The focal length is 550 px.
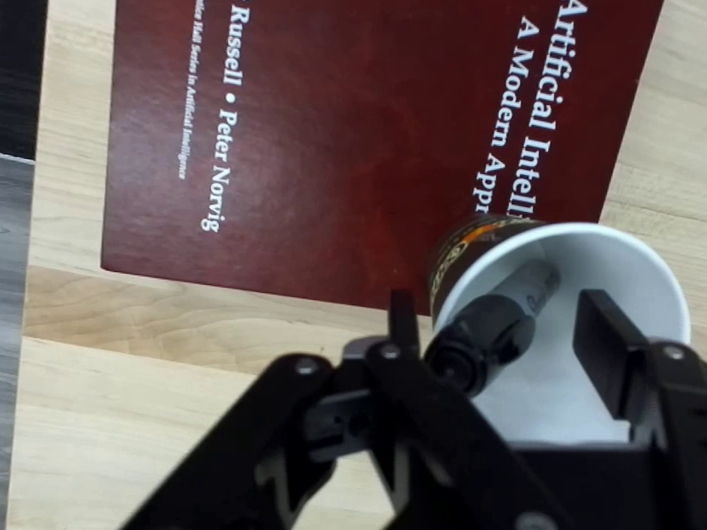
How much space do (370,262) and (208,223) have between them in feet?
0.265

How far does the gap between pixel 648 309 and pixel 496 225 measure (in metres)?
0.063

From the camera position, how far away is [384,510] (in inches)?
14.15

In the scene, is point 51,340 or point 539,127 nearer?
point 539,127

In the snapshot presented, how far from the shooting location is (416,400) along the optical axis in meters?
0.098

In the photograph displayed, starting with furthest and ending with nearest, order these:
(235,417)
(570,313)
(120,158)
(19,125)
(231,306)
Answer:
1. (19,125)
2. (231,306)
3. (120,158)
4. (570,313)
5. (235,417)

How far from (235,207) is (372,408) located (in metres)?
0.174

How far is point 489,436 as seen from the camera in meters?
0.088

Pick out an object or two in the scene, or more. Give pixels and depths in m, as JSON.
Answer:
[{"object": "sharpie", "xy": [492, 324], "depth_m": 0.163}, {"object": "brown cup", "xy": [560, 333], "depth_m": 0.242}]

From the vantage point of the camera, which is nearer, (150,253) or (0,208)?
(150,253)

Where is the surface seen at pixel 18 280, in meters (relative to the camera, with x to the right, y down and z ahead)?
(-0.687, 0.033, 1.201)

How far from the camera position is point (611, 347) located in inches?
5.33

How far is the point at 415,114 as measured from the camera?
0.259 meters

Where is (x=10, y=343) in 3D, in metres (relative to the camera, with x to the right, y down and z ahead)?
(-0.724, 0.168, 1.239)

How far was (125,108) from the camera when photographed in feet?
0.843

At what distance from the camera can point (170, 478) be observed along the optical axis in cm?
8.9

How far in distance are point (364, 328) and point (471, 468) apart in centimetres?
24.6

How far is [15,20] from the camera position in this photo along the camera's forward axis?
106.3 cm
